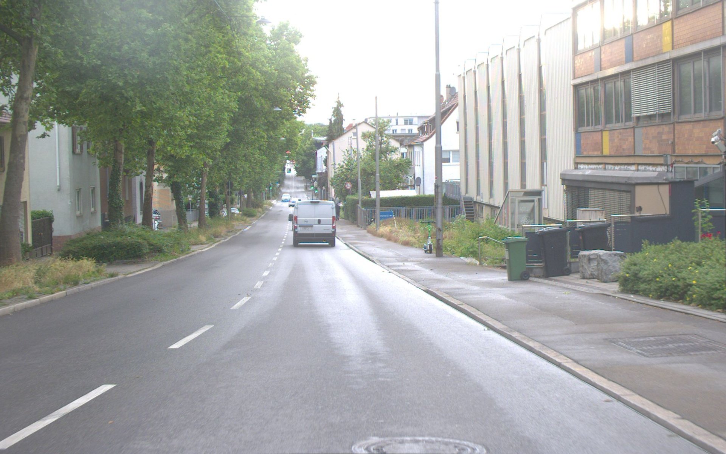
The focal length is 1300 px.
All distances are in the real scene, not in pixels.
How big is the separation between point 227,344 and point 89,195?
53.2 meters

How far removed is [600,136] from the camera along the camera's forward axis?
53612 mm

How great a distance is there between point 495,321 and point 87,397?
7.65 metres

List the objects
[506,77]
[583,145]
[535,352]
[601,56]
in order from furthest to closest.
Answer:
1. [506,77]
2. [583,145]
3. [601,56]
4. [535,352]

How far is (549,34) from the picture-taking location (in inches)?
2538

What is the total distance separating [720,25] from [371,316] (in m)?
22.8

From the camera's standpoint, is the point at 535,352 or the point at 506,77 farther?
the point at 506,77

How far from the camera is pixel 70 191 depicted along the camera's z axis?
63469 millimetres

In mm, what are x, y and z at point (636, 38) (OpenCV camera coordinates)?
(10100, -6678, 47331)

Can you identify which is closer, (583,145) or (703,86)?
(703,86)

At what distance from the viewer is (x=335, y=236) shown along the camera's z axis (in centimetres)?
6176

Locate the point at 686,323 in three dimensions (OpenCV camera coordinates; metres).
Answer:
(3.93, 1.21, 15.63)

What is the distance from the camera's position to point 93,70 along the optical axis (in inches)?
1475

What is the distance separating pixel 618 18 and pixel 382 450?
4482 cm

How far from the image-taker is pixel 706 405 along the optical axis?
9464 mm

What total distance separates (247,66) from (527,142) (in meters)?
16.7

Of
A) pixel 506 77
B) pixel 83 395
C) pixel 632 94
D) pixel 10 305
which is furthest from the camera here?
pixel 506 77

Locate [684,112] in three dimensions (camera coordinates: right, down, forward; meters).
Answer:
(10.37, -3.47, 41.44)

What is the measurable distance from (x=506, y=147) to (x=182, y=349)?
218ft

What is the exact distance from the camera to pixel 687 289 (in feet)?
61.0

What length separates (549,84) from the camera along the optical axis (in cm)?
6475

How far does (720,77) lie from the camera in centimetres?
3800

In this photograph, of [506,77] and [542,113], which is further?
[506,77]
